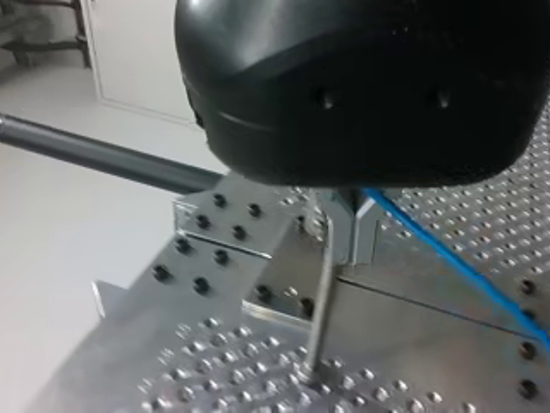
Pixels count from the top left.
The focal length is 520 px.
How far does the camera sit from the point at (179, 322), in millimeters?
Around 330 mm.
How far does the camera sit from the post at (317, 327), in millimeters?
Around 278 mm.
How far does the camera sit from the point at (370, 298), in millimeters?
Around 355 mm.
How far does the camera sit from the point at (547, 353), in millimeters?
Around 323 mm.
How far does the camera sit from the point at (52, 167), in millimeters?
Around 1638 mm.
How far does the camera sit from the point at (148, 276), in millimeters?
Around 360 mm.
